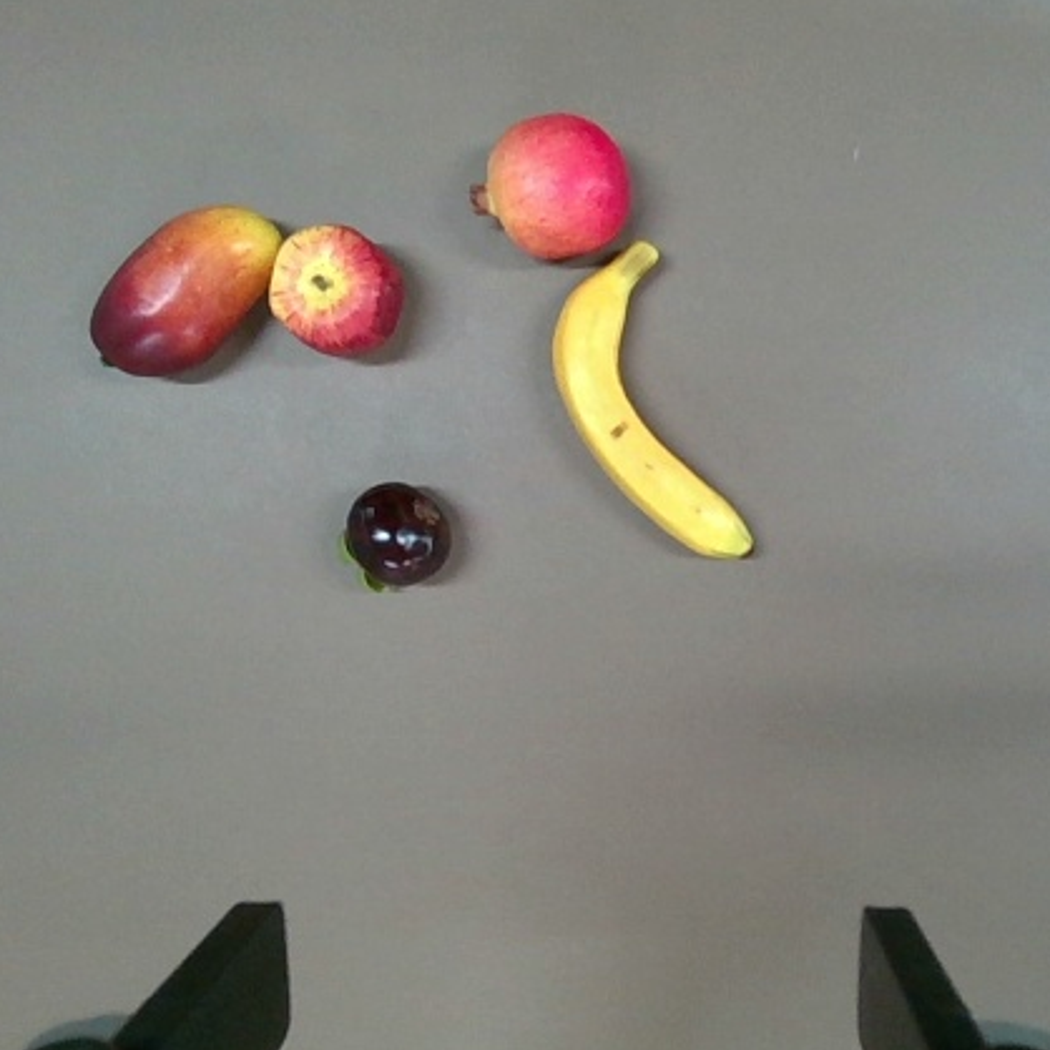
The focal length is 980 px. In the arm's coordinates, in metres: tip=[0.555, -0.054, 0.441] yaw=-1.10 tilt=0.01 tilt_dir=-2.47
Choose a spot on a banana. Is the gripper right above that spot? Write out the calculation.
Banana: at (651, 476)
Going straight down, the gripper lands at: (617, 620)
Offset right in the image ≈ 0.023 m
Offset up in the image ≈ 0.088 m
Image right, in the arm's axes = (cos(yaw), sin(yaw)) = (cos(-1.10), sin(-1.10)) = (0.454, -0.891)
Image up, in the arm's axes = (-sin(yaw), cos(yaw)) = (0.891, 0.454)
Move = offset right × image right + offset up × image up = 0.023 × (0.454, -0.891) + 0.088 × (0.891, 0.454) = (0.089, 0.019) m
New position = tip + move = (0.555, -0.054) + (0.089, 0.019) = (0.644, -0.035) m
Length of the move = √(0.089² + 0.019²) = 0.091 m
Lined up (within 0.02 m)? 0.091 ≥ 0.02, so no
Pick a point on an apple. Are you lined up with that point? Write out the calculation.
Apple: at (337, 287)
Going straight down, the gripper lands at: (617, 620)
Offset right in the image ≈ -0.146 m
Offset up in the image ≈ 0.192 m
Image right, in the arm's axes = (cos(yaw), sin(yaw)) = (cos(-1.10), sin(-1.10)) = (0.454, -0.891)
Image up, in the arm's axes = (-sin(yaw), cos(yaw)) = (0.891, 0.454)
Move = offset right × image right + offset up × image up = -0.146 × (0.454, -0.891) + 0.192 × (0.891, 0.454) = (0.105, 0.217) m
New position = tip + move = (0.555, -0.054) + (0.105, 0.217) = (0.660, 0.163) m
Length of the move = √(0.105² + 0.217²) = 0.241 m
Lined up (within 0.02 m)? 0.241 ≥ 0.02, so no
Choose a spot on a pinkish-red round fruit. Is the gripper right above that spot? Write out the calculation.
Pinkish-red round fruit: at (556, 189)
Going straight down, the gripper lands at: (617, 620)
Offset right in the image ≈ -0.026 m
Offset up in the image ≈ 0.239 m
Image right, in the arm's axes = (cos(yaw), sin(yaw)) = (cos(-1.10), sin(-1.10)) = (0.454, -0.891)
Image up, in the arm's axes = (-sin(yaw), cos(yaw)) = (0.891, 0.454)
Move = offset right × image right + offset up × image up = -0.026 × (0.454, -0.891) + 0.239 × (0.891, 0.454) = (0.201, 0.132) m
New position = tip + move = (0.555, -0.054) + (0.201, 0.132) = (0.756, 0.078) m
Length of the move = √(0.201² + 0.132²) = 0.240 m
Lined up (within 0.02 m)? 0.240 ≥ 0.02, so no
